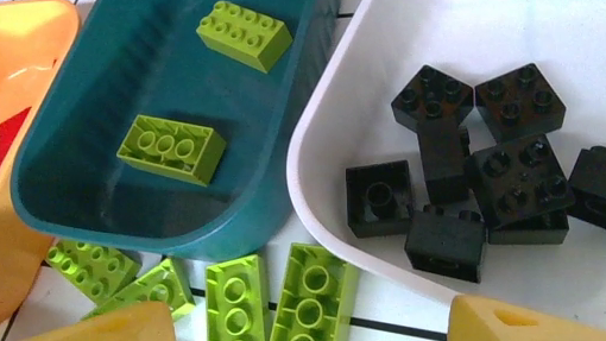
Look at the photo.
1. Quick sanity check: is the white tray at [321, 146] closer than 11 cm to the end effector tips? Return a boolean.
False
